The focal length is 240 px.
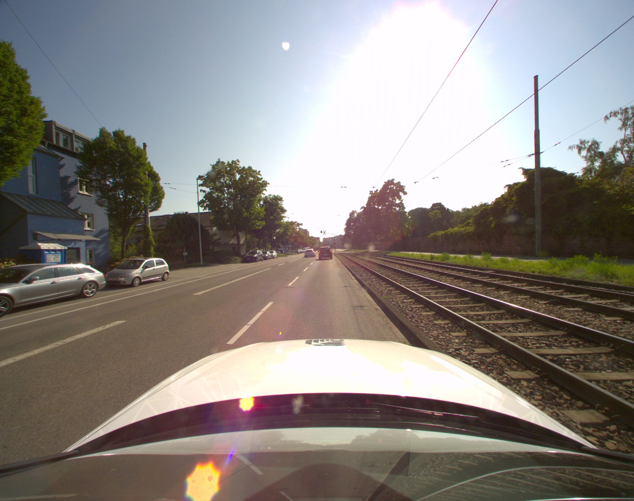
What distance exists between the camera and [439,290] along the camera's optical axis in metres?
7.70

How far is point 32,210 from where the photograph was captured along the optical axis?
12.9m

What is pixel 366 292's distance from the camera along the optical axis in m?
7.59

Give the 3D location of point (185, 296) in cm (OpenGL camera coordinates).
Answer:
(-447, -154, -780)

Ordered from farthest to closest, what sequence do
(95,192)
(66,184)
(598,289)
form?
(95,192)
(66,184)
(598,289)

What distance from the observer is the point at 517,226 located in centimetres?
1762

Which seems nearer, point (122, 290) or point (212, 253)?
point (122, 290)

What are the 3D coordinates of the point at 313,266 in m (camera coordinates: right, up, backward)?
(-0.66, -1.35, -19.07)

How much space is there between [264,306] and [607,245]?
1760cm

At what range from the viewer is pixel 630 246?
37.8 ft

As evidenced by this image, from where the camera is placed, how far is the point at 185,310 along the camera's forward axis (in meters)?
5.99

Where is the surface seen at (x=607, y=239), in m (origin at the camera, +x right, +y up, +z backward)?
(14.85, 0.49, -12.33)

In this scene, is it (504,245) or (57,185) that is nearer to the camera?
(57,185)

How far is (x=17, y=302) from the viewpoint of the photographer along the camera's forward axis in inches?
307

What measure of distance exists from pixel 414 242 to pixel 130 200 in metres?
36.0

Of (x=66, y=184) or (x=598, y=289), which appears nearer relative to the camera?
(x=598, y=289)

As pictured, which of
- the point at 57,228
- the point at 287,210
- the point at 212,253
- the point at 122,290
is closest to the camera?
the point at 122,290

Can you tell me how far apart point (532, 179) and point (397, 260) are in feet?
36.6

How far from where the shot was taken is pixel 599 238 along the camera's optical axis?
12690 millimetres

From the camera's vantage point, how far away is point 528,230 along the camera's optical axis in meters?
16.7

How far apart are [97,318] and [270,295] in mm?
4177

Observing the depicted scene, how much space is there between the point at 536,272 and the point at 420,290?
520 cm

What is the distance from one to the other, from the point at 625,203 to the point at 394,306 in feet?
49.8
